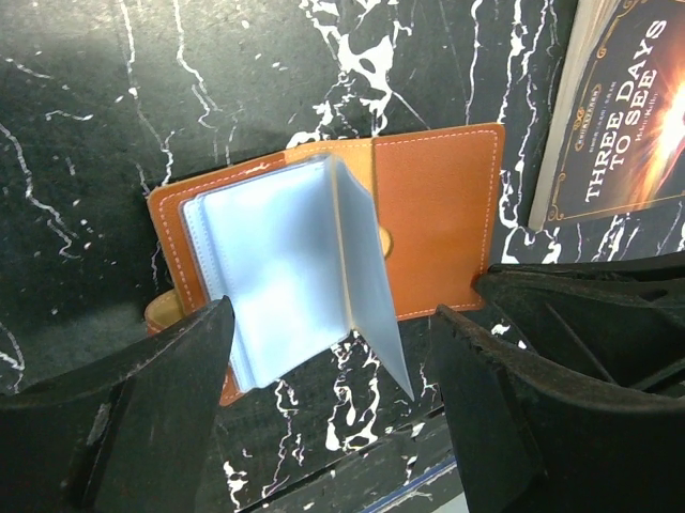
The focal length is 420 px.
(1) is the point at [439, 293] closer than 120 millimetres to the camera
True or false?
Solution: false
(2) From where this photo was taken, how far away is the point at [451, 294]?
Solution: roughly 226 millimetres
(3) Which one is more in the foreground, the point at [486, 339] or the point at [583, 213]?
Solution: the point at [486, 339]
